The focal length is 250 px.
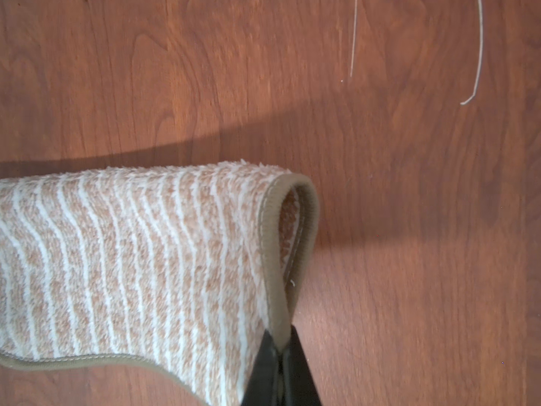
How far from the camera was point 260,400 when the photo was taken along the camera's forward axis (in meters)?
0.063

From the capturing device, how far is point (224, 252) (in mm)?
125

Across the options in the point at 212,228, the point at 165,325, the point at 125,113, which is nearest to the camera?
the point at 212,228

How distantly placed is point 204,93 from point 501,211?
21.1 cm

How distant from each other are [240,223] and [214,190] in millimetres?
20

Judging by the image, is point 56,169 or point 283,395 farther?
point 56,169

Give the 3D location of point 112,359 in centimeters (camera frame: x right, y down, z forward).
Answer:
(-10.3, 9.6, 17.4)

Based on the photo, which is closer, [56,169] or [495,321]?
[495,321]

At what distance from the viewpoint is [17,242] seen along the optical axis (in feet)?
0.557

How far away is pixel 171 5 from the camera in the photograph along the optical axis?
17.1 centimetres

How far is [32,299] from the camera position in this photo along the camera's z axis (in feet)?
0.575

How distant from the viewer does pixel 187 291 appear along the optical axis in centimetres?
14.1

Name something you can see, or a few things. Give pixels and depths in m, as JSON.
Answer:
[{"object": "cloth", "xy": [111, 269], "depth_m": 0.162}]

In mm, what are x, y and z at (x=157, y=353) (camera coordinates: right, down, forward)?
(-68, 85, 157)

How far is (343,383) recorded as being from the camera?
17.2cm

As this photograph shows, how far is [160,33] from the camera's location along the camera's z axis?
0.173m

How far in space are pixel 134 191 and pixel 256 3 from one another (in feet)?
0.445

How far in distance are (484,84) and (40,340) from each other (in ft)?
1.091
